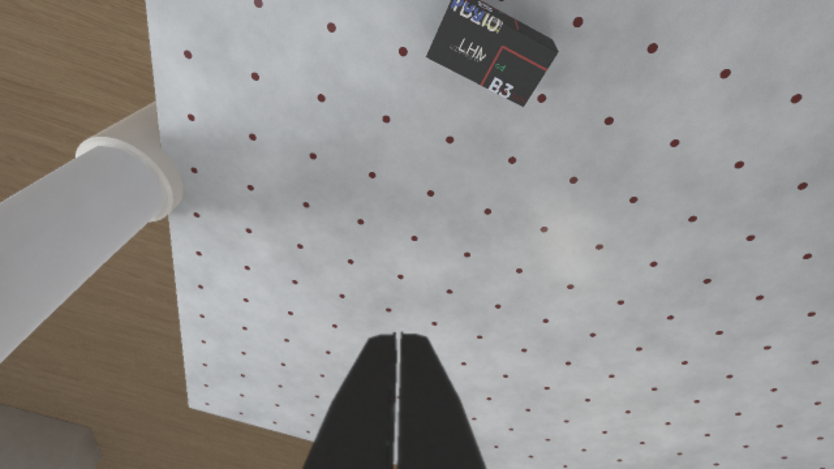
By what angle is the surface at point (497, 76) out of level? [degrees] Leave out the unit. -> 0
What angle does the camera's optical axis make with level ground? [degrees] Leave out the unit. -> 52
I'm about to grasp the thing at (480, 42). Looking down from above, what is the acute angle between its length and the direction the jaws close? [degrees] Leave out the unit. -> 25
